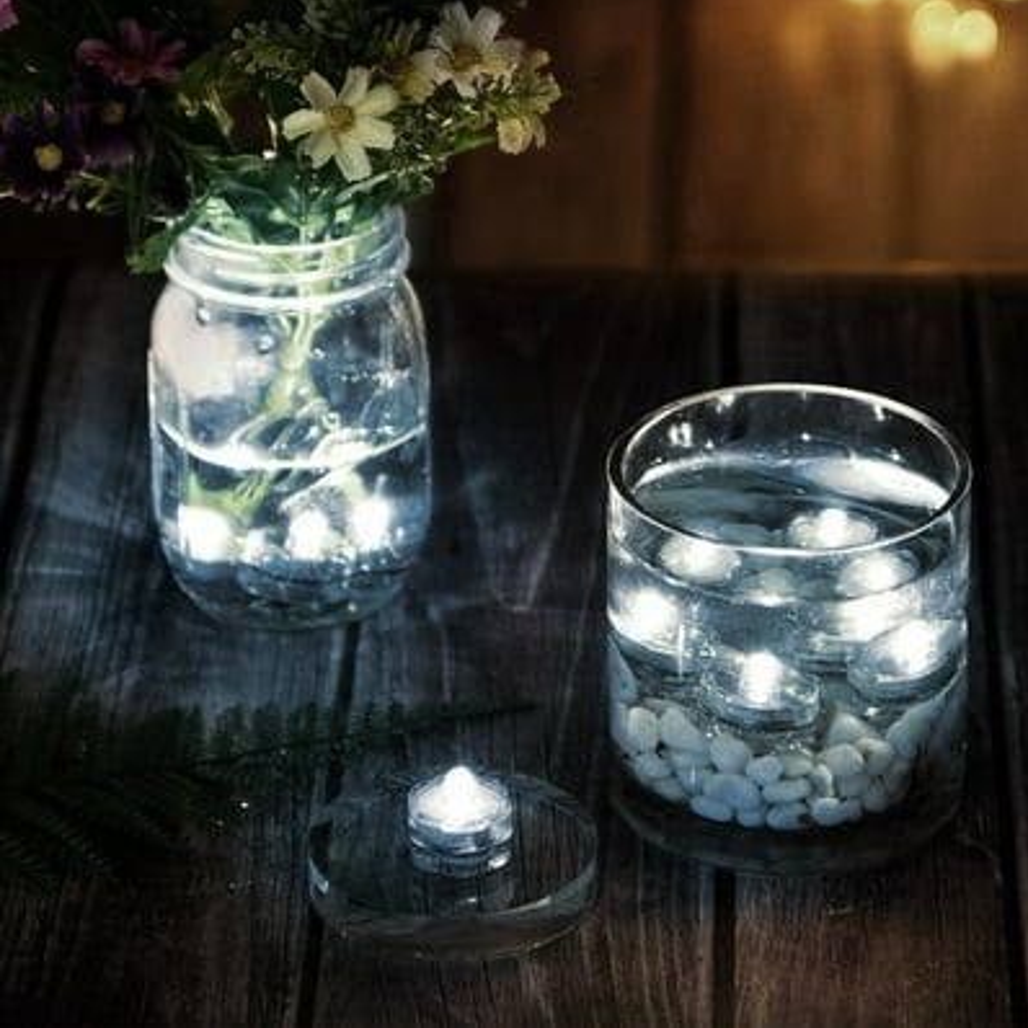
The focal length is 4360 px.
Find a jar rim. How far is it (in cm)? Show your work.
Pixel: (794, 388)
Edge pixels: (608, 458), (972, 471)
Size in the image = sqrt((972 - 608)**2 + (471 - 458)**2) = 364 px
True size ~ 10.7 cm
Depth = focal length * true size / size in the image = 4360 * 10.7 / 364 = 128.2 cm
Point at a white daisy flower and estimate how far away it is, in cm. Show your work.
Pixel: (344, 122)
Edge pixels: (287, 138), (399, 96)
Size in the image = sqrt((399 - 287)**2 + (138 - 96)**2) = 120 px
True size ~ 3.4 cm
Depth = focal length * true size / size in the image = 4360 * 3.4 / 120 = 123.5 cm
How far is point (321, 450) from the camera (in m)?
1.364
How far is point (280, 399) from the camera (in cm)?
135.7
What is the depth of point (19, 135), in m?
1.223
